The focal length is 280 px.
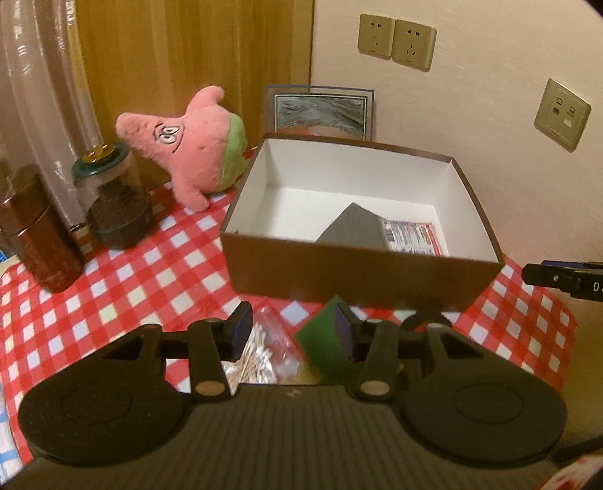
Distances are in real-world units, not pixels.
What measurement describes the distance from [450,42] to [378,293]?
0.43m

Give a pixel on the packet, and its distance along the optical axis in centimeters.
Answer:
(413, 236), 43.6 centimeters

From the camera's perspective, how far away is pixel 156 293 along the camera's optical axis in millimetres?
368

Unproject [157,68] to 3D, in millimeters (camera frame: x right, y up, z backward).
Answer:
(-237, 300, -383)

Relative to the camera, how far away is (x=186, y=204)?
46.6 cm

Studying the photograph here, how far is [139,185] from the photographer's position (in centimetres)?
39.8

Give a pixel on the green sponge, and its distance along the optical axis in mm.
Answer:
(324, 347), 284 mm

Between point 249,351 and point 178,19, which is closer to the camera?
point 249,351

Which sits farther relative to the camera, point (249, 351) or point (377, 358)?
point (249, 351)

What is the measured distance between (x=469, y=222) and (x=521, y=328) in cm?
19.8

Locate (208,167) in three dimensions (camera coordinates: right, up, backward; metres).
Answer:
(-0.141, 0.121, -0.444)

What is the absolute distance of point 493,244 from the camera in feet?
0.97

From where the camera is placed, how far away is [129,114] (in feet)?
1.24

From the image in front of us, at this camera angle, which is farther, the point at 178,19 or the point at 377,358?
the point at 178,19

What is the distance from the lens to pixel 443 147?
0.46 meters

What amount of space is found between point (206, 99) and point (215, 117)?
0.170ft

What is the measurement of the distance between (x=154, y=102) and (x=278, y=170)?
26.8cm

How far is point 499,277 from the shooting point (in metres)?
0.39

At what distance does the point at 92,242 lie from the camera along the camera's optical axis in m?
0.43
